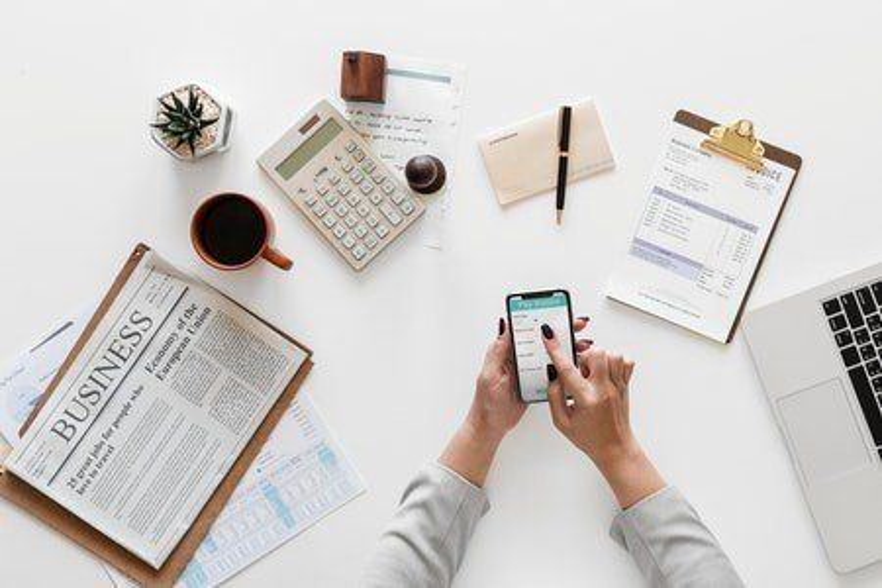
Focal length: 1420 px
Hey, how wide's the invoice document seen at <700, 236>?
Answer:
16 cm.
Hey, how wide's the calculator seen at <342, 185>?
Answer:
12 cm.
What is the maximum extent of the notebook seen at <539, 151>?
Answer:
16 cm.
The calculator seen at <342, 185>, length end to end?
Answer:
19 cm.
